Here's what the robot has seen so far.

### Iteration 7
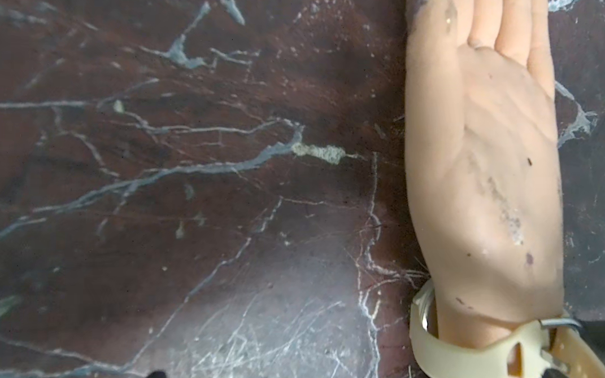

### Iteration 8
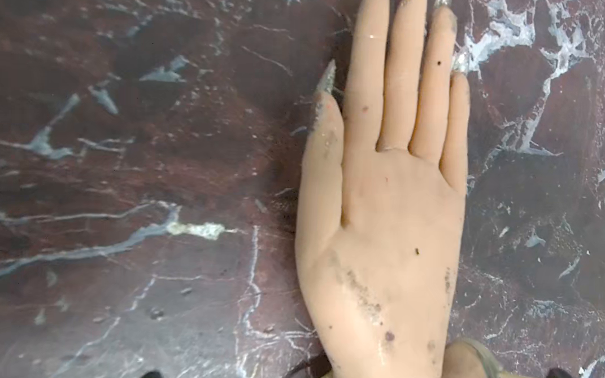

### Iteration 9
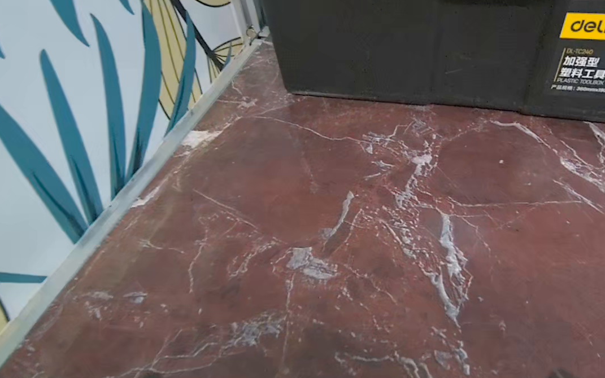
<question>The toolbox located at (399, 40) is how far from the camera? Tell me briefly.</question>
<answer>It's roughly 261 mm from the lens.</answer>
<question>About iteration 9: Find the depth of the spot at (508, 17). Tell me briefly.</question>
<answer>Estimated at 223 mm.</answer>
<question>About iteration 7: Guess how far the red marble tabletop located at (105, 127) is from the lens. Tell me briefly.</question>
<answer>The depth is 119 mm.</answer>
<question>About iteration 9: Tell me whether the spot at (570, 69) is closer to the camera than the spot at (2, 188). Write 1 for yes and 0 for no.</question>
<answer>1</answer>
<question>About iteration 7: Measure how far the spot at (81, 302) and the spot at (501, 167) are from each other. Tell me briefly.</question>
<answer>My estimate is 137 mm.</answer>
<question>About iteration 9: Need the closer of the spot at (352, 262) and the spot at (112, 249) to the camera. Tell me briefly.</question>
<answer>Closer: the spot at (352, 262)</answer>
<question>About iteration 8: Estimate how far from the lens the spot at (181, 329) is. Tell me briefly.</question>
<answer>The depth is 156 mm.</answer>
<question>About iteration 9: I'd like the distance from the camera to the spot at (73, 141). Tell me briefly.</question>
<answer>It's 319 mm away.</answer>
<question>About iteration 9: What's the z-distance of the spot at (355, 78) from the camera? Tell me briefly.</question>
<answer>Close to 300 mm.</answer>
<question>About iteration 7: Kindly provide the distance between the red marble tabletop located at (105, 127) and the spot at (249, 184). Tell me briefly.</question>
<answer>I'd say 45 mm.</answer>
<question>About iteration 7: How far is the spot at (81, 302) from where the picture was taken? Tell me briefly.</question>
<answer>The camera is 122 mm from the spot at (81, 302).</answer>
